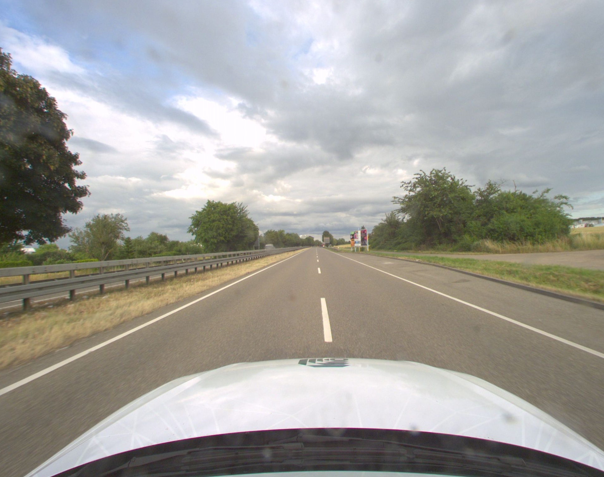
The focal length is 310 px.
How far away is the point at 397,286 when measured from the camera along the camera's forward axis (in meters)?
10.6

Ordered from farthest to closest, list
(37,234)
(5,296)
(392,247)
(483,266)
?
(392,247)
(37,234)
(483,266)
(5,296)

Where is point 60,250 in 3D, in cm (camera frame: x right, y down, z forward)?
(-4093, 207, 5462)

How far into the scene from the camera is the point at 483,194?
30.1 metres

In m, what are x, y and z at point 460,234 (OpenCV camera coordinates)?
(16.92, -0.43, 31.47)

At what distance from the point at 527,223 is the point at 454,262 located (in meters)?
10.2

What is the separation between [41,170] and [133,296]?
1304cm

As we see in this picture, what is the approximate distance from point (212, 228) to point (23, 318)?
175ft

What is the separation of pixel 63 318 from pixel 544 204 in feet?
110

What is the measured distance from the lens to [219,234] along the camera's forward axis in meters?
64.5

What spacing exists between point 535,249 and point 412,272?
1231 cm

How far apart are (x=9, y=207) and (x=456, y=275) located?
25.5 m

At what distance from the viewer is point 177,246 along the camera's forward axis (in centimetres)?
6267

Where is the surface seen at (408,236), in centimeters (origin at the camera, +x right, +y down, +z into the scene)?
(1816, -32, 5046)

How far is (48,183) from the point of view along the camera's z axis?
1920 cm

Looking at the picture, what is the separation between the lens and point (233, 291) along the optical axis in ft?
33.9

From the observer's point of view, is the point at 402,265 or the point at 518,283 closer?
the point at 518,283

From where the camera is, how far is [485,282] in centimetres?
1039

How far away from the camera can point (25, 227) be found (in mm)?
22218

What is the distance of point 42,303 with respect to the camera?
9.31 m

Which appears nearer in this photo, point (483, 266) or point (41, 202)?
point (483, 266)

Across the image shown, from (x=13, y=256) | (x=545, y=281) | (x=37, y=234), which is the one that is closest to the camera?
(x=545, y=281)

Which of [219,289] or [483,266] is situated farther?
[483,266]
